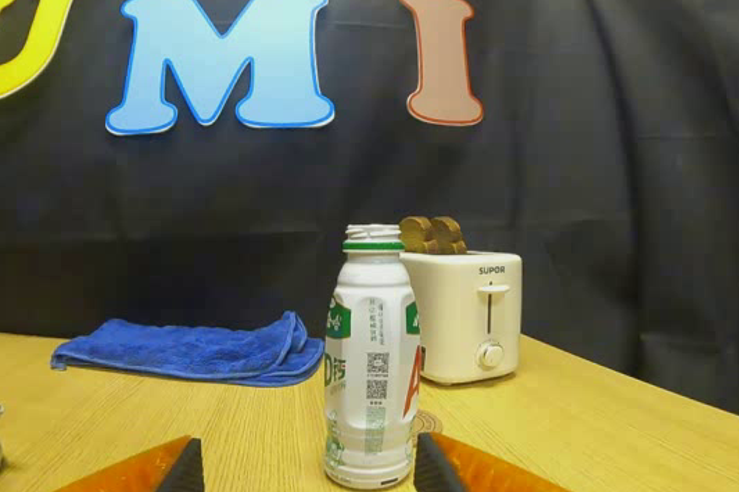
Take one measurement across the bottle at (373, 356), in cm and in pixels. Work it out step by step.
Real span: about 6.1 cm
Edge pixels: (326, 353), (422, 361)
Span in the image = sqrt((422 - 326)^2 + (361 - 353)^2) = 96 px
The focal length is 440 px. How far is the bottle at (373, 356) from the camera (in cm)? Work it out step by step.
Depth = focal length * real span / span in the image = 440 * 6.1 / 96 = 28.0 cm
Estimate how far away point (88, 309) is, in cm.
65.6
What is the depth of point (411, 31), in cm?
66.3
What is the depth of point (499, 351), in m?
0.462
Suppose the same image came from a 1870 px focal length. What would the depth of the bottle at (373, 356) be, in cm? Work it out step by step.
Depth = focal length * real span / span in the image = 1870 * 6.1 / 96 = 118.8 cm
